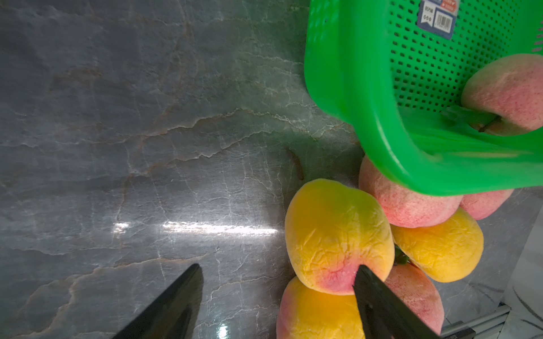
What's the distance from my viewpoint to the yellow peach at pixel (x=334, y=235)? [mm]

115

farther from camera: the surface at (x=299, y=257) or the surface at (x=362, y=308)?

surface at (x=299, y=257)

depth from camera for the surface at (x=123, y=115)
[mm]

111

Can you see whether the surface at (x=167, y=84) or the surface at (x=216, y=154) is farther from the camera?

surface at (x=216, y=154)

